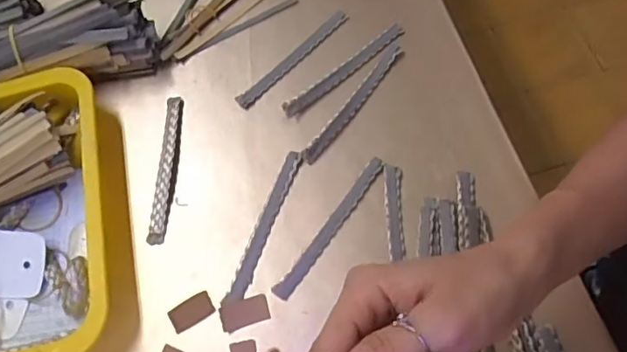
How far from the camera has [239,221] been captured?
474 mm

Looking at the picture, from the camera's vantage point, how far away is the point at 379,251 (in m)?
0.456

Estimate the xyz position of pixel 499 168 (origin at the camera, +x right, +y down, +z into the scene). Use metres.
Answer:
(0.159, -0.007, 0.472)

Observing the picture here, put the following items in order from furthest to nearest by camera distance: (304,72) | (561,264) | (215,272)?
(304,72), (215,272), (561,264)

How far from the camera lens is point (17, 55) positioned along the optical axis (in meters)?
0.503

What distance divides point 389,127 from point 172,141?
19.6cm

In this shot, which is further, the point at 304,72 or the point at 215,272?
the point at 304,72

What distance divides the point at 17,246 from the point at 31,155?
0.076 m

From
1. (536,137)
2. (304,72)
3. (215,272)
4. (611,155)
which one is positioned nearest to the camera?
(611,155)

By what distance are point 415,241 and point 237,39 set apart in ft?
0.876

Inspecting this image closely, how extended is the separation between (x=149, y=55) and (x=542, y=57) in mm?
1119

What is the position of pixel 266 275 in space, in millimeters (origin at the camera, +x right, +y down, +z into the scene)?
(-37, 79, 450)

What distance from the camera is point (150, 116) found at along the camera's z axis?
1.722 ft

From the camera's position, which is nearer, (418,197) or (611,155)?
(611,155)

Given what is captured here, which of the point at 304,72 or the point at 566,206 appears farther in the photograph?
the point at 304,72

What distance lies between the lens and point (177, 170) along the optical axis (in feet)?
1.636

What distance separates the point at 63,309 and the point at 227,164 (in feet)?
0.573

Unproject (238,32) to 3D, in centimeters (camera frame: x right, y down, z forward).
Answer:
(-7.6, -14.5, 55.7)

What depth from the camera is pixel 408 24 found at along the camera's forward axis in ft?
1.761

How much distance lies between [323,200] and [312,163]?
35 millimetres

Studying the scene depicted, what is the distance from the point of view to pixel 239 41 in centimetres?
55.0

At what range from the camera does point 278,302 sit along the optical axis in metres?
0.443

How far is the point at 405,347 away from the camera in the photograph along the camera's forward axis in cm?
24.1
